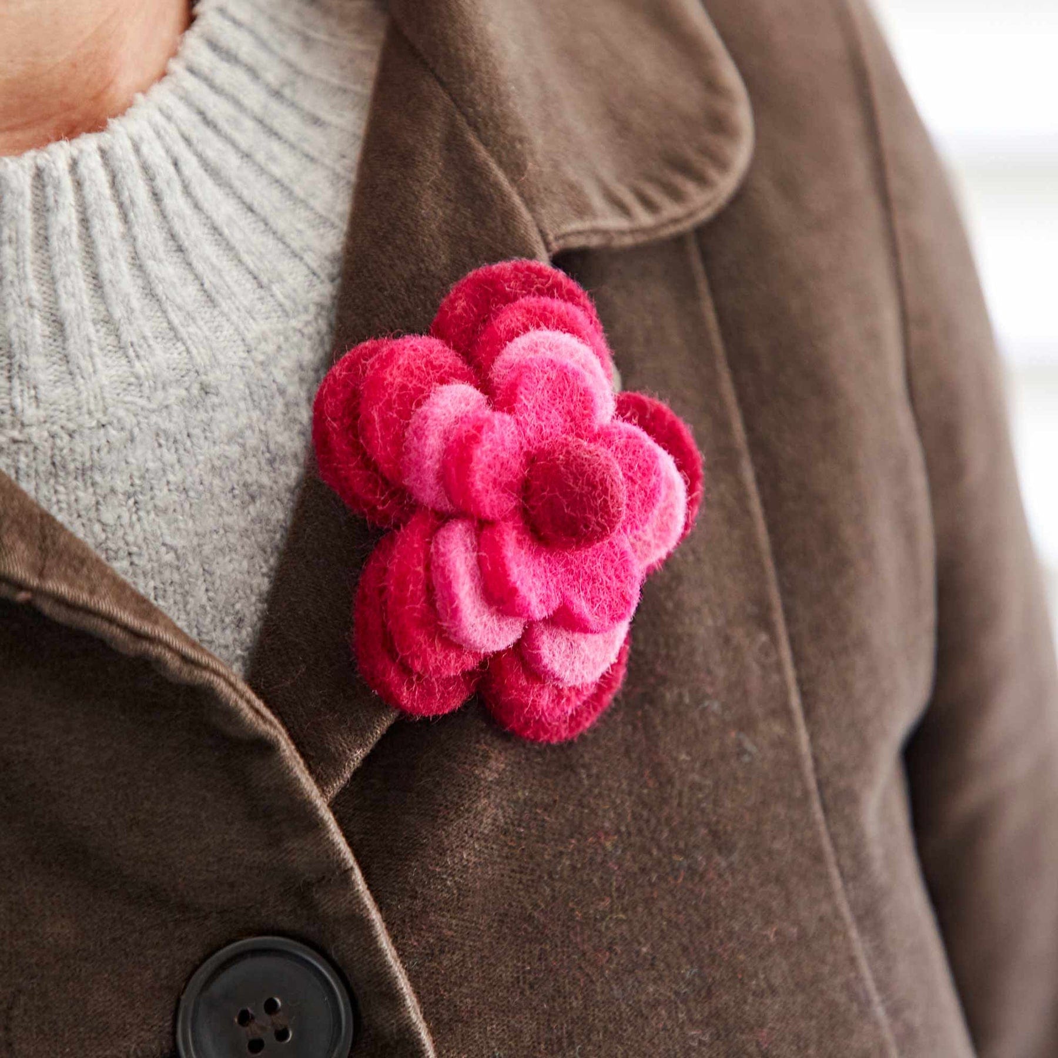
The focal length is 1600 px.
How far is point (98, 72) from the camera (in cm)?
28.3
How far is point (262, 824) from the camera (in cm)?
25.3
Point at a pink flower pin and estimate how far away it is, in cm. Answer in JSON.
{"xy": [504, 502], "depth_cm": 24.9}
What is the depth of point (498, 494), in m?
0.248
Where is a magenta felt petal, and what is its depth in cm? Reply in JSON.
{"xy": [499, 294], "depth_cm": 26.6}
